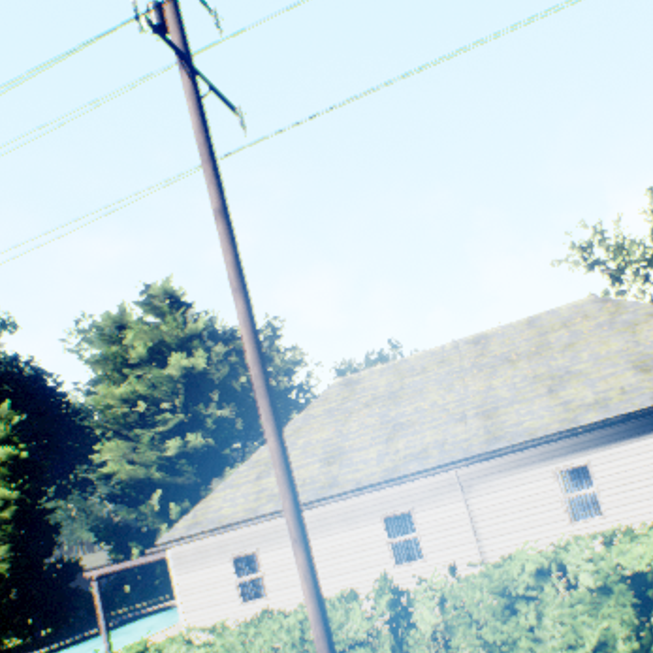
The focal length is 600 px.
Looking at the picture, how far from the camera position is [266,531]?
17.9 meters

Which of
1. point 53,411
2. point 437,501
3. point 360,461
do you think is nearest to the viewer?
point 437,501

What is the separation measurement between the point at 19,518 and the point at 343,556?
3532cm

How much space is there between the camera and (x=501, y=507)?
15.4 meters

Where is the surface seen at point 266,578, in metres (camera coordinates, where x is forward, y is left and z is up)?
(17.59, 1.78, -7.66)

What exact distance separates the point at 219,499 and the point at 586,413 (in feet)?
38.7

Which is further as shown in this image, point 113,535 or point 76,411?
point 76,411

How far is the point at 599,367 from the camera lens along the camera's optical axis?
16.6 metres

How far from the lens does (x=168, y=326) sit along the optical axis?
4953cm

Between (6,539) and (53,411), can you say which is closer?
(6,539)

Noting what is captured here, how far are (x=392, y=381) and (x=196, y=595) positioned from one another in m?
9.54

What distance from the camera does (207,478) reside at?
152 feet

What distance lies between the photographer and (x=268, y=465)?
20113 millimetres

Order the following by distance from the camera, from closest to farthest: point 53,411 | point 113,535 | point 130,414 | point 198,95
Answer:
point 198,95 → point 113,535 → point 130,414 → point 53,411

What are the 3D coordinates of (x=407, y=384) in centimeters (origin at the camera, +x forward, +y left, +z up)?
(2073, -288, -216)

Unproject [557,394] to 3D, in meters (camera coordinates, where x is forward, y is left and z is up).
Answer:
(16.43, -6.65, -2.00)

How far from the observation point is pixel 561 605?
20.5 feet

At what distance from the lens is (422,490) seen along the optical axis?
53.6 ft

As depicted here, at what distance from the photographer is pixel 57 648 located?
32383 millimetres

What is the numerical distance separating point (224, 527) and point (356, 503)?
4.26m

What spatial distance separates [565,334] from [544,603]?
14007 millimetres

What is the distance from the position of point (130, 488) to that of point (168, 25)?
43459 millimetres

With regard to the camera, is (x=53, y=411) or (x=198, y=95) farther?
(x=53, y=411)
